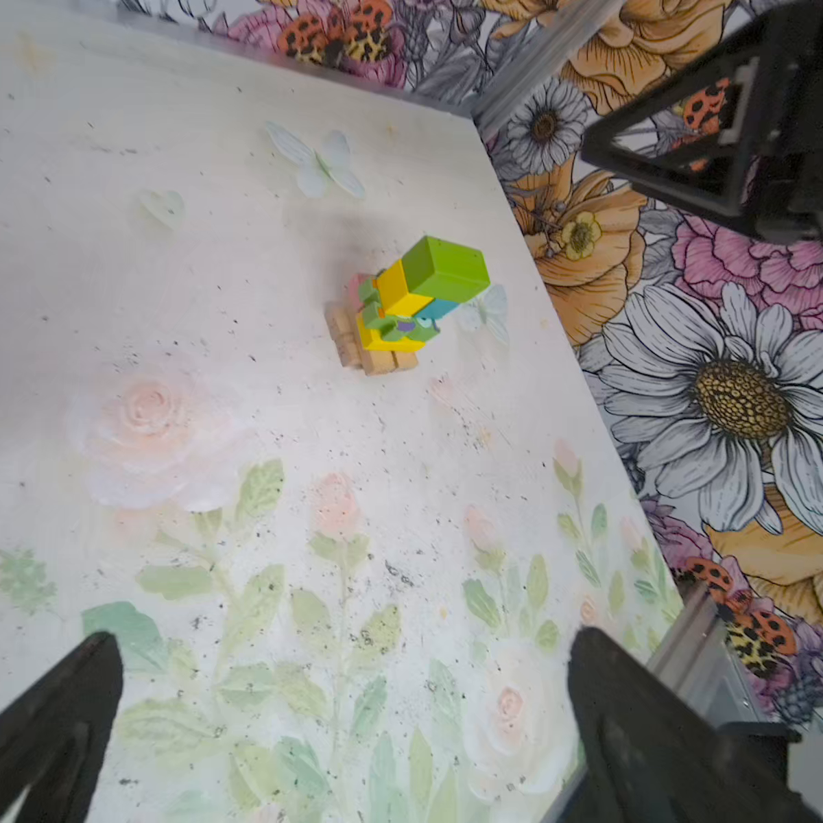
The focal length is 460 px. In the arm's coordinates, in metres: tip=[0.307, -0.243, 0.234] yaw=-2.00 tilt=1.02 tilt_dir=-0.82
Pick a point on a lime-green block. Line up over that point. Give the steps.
Lime-green block: at (444, 269)
Spot straight below the gripper: (139, 645)
Gap right in the image ≈ 0.145 m
Gap up in the image ≈ 0.225 m
Image right, in the arm's axes = (cos(yaw), sin(yaw)) = (cos(-2.00), sin(-2.00)) = (-0.416, -0.909)
Image up, in the arm's axes = (-sin(yaw), cos(yaw)) = (0.909, -0.416)
Move = gap right × image right + gap up × image up = 0.145 × (-0.416, -0.909) + 0.225 × (0.909, -0.416) = (0.144, -0.225) m
New position = tip + move = (0.307, -0.243) + (0.144, -0.225) = (0.451, -0.468) m
Length of the move = √(0.144² + (-0.225)²) = 0.267 m
Lined up before the move (within 0.02 m)? 0.267 ≥ 0.02, so no
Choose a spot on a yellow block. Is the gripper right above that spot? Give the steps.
Yellow block: at (398, 301)
Spot straight below the gripper: (139, 645)
Gap right in the image ≈ 0.134 m
Gap up in the image ≈ 0.220 m
Image right, in the arm's axes = (cos(yaw), sin(yaw)) = (cos(-2.00), sin(-2.00)) = (-0.416, -0.909)
Image up, in the arm's axes = (-sin(yaw), cos(yaw)) = (0.909, -0.416)
Move = gap right × image right + gap up × image up = 0.134 × (-0.416, -0.909) + 0.220 × (0.909, -0.416) = (0.144, -0.213) m
New position = tip + move = (0.307, -0.243) + (0.144, -0.213) = (0.451, -0.456) m
Length of the move = √(0.144² + (-0.213)²) = 0.257 m
Lined up (within 0.02 m)? 0.257 ≥ 0.02, so no
